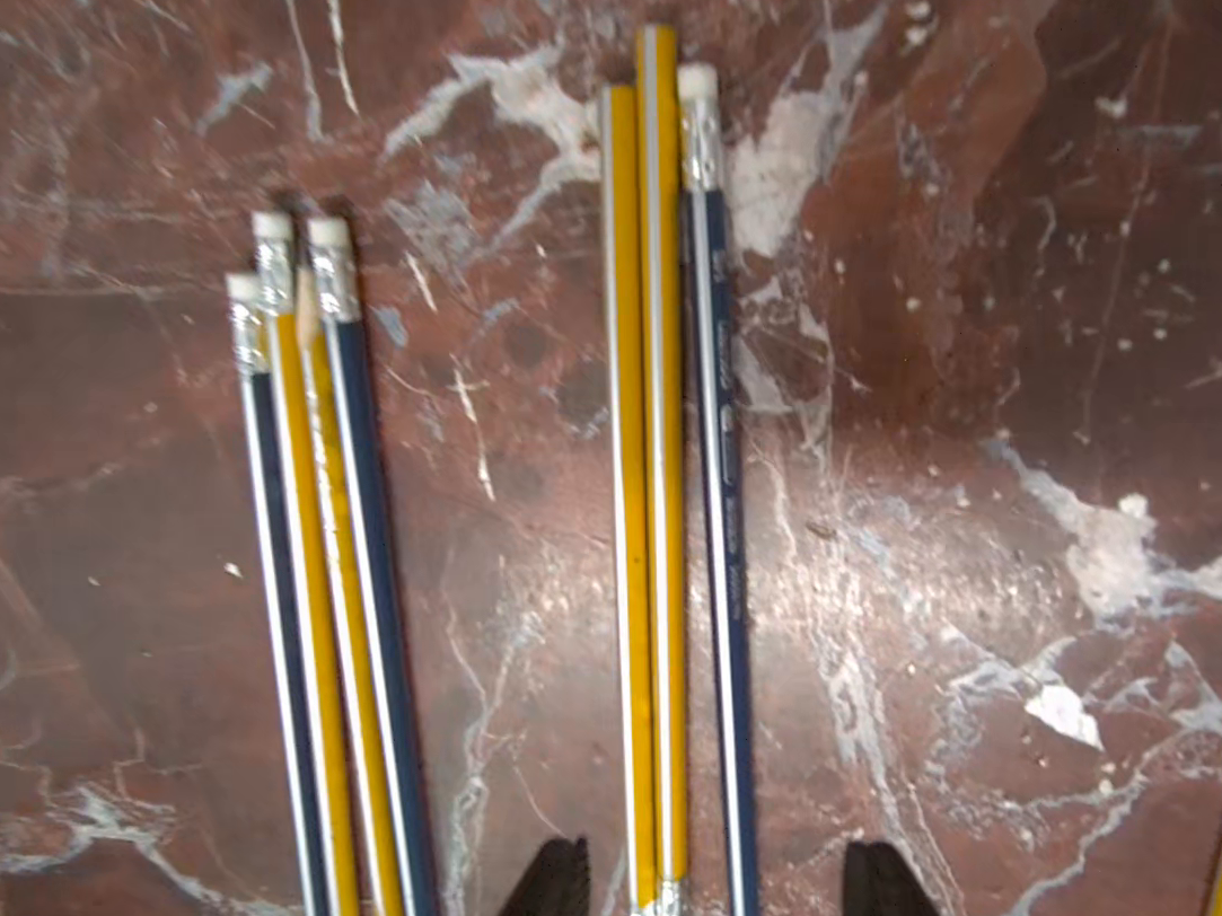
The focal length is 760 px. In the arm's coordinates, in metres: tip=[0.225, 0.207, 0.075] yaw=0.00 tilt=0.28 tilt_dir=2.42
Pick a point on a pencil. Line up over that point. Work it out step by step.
Pencil: at (327, 231)
Going straight down, the gripper lands at: (790, 596)
Offset right in the image ≈ -0.095 m
Offset up in the image ≈ 0.069 m
Image right, in the arm's axes = (cos(yaw), sin(yaw)) = (cos(0.00), sin(0.00)) = (1.000, 0.000)
Image up, in the arm's axes = (-sin(yaw), cos(yaw)) = (0.000, 1.000)
Move = offset right · image right + offset up · image up = -0.095 · (1.000, 0.000) + 0.069 · (0.000, 1.000) = (-0.095, 0.069) m
New position = tip + move = (0.225, 0.207) + (-0.095, 0.069) = (0.130, 0.276) m
Distance to move = √((-0.095)² + 0.069²) = 0.117 m
Lined up before the move (within 0.02 m)? 0.117 ≥ 0.02, so no
